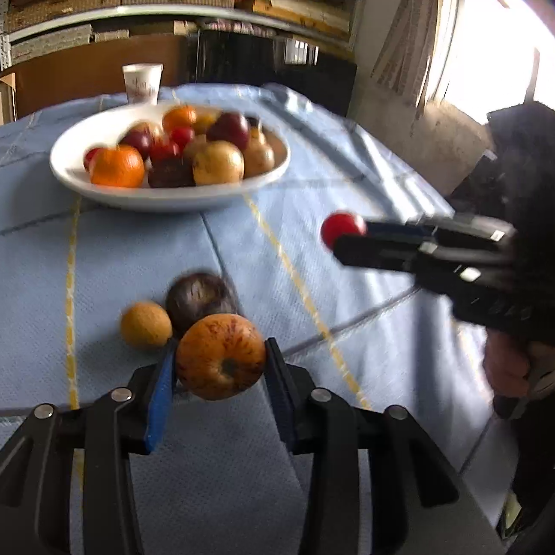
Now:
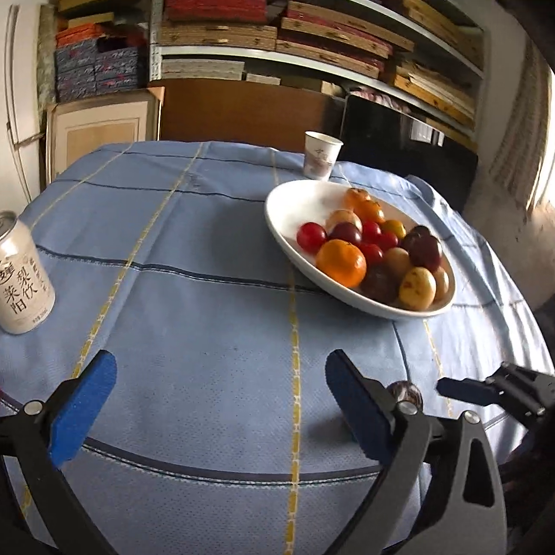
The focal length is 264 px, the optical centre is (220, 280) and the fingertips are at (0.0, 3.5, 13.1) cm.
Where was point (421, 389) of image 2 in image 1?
[239, 277]
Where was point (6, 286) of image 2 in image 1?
out of view
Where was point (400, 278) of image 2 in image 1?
[191, 162]
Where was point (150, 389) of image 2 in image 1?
out of view
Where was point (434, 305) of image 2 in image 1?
[249, 180]
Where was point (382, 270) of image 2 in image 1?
[174, 162]
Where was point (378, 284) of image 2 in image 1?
[165, 177]
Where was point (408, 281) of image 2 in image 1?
[197, 160]
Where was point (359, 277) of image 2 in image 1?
[134, 176]
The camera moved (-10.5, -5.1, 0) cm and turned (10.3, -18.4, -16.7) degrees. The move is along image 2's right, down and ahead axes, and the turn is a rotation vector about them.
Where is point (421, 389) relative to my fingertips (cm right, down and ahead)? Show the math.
In image 1: (239, 277)
Lens distortion: too large to triangulate
Depth by eye ≈ 16.4 cm
Right of the camera ≈ 17.4 cm
Down from the camera ≈ 9.4 cm
Offset = (right, down, depth) - fingertips = (17.4, 9.4, 16.4) - (0.0, 3.5, 13.1) = (17.4, 5.9, 3.3) cm
Would the fingertips close on that exact spot? no
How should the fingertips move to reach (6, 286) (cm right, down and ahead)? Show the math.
In image 1: out of view, so can't triangulate
Depth by eye ≈ 14.4 cm
Right of the camera ≈ -15.4 cm
Down from the camera ≈ 0.4 cm
Offset = (right, down, depth) - fingertips = (-15.4, 0.4, 14.4) - (0.0, 3.5, 13.1) = (-15.4, -3.1, 1.3) cm
Would the fingertips close on that exact spot? no
